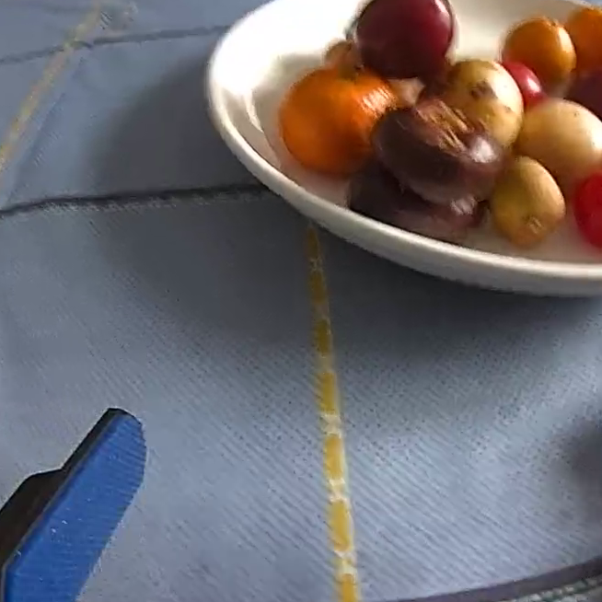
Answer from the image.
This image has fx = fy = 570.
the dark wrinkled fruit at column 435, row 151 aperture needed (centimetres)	3.8
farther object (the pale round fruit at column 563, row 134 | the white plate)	white plate
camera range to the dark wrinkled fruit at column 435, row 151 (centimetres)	16.0
